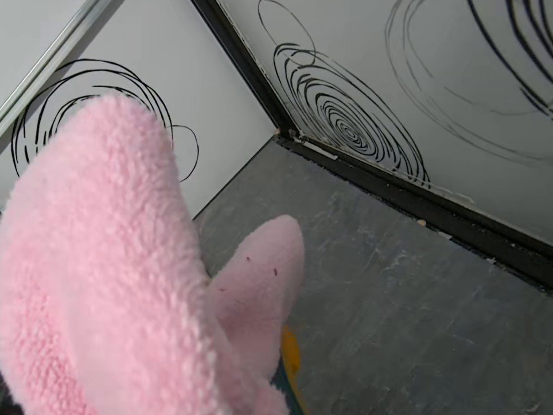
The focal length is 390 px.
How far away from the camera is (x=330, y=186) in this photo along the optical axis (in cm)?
68.4

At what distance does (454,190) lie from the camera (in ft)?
1.957

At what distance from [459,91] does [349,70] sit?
158 mm

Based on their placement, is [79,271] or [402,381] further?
[402,381]

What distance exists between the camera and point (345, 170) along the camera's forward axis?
71.7 centimetres

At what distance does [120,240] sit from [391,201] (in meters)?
0.586

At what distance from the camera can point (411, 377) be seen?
0.446m

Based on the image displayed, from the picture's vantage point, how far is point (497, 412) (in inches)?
15.68

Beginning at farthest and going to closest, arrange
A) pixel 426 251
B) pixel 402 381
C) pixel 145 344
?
pixel 426 251 > pixel 402 381 > pixel 145 344

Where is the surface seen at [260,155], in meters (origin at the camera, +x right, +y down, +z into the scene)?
(-0.042, -0.101, 0.847)

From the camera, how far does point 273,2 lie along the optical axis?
0.567 metres

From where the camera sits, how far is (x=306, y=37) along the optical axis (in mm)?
573

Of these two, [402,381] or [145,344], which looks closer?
[145,344]

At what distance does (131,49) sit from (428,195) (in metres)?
0.546

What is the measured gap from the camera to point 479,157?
19.42 inches

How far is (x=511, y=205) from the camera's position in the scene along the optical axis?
52.2cm

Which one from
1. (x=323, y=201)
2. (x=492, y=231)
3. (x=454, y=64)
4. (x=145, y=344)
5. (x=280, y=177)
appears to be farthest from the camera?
(x=280, y=177)

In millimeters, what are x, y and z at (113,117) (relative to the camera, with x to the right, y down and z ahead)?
(-33, -17, 74)

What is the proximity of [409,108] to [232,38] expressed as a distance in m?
0.384

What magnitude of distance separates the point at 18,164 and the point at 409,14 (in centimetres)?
66.1

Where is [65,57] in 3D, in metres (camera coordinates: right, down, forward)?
(-0.361, -0.245, 0.611)

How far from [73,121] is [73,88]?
700 mm
